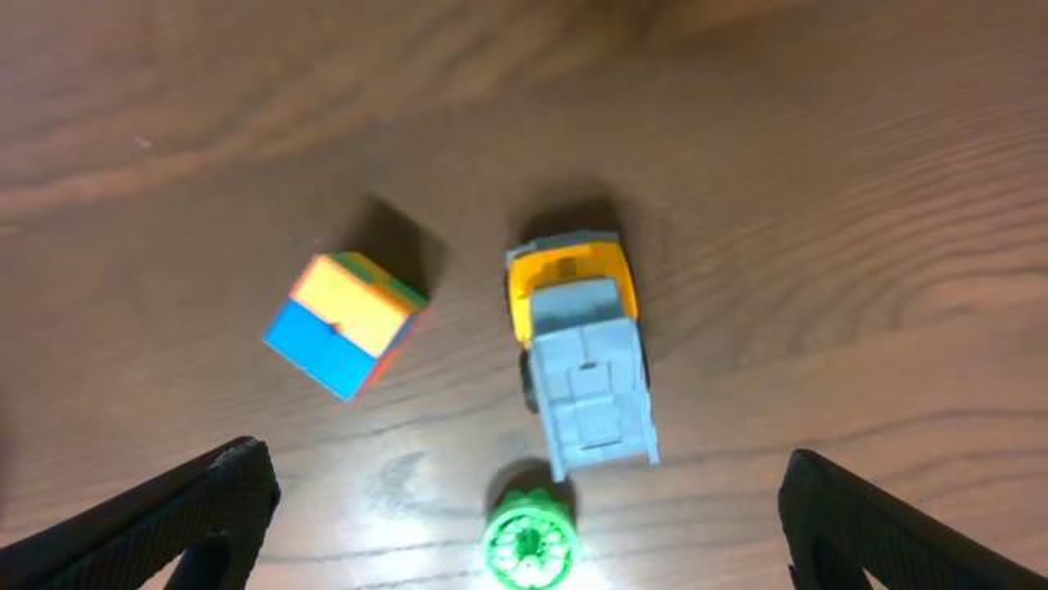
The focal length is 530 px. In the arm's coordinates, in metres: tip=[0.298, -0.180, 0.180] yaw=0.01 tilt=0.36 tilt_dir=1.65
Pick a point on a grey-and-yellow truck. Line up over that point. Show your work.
Grey-and-yellow truck: at (583, 354)
Spot straight below the gripper: (527, 360)
Gap right in the picture ≈ 0.022 m
Gap up in the picture ≈ 0.003 m
Picture right, in the arm's axes = (cos(yaw), sin(yaw)) = (cos(0.01), sin(0.01)) = (1.000, 0.010)
Picture up, in the arm's axes = (-sin(yaw), cos(yaw)) = (-0.010, 1.000)
Move = gap right × picture right + gap up × picture up = 0.022 × (1.000, 0.010) + 0.003 × (-0.010, 1.000) = (0.022, 0.003) m
Target = tip + move = (0.298, -0.180) + (0.022, 0.003) = (0.320, -0.177) m
Length of the move = √(0.022² + 0.003²) = 0.022 m
Lined up to begin with (within 0.02 m)? 0.022 ≥ 0.02, so no
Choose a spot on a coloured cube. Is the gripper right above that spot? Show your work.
Coloured cube: at (343, 322)
Spot straight below the gripper: (527, 360)
Gap right in the picture ≈ -0.085 m
Gap up in the picture ≈ 0.012 m
Picture right, in the arm's axes = (cos(yaw), sin(yaw)) = (cos(0.01), sin(0.01)) = (1.000, 0.010)
Picture up, in the arm's axes = (-sin(yaw), cos(yaw)) = (-0.010, 1.000)
Move = gap right × picture right + gap up × picture up = -0.085 × (1.000, 0.010) + 0.012 × (-0.010, 1.000) = (-0.085, 0.011) m
Target = tip + move = (0.298, -0.180) + (-0.085, 0.011) = (0.213, -0.169) m
Length of the move = √((-0.085)² + 0.011²) = 0.086 m
Lined up (within 0.02 m)? 0.086 ≥ 0.02, so no
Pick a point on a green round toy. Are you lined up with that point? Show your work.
Green round toy: at (531, 543)
Spot straight below the gripper: (527, 360)
Gap right in the picture ≈ 0.002 m
Gap up in the picture ≈ -0.105 m
Picture right, in the arm's axes = (cos(yaw), sin(yaw)) = (cos(0.01), sin(0.01)) = (1.000, 0.010)
Picture up, in the arm's axes = (-sin(yaw), cos(yaw)) = (-0.010, 1.000)
Move = gap right × picture right + gap up × picture up = 0.002 × (1.000, 0.010) + (-0.105) × (-0.010, 1.000) = (0.003, -0.105) m
Target = tip + move = (0.298, -0.180) + (0.003, -0.105) = (0.301, -0.285) m
Length of the move = √(0.003² + (-0.105)²) = 0.105 m
Lined up (within 0.02 m)? 0.105 ≥ 0.02, so no
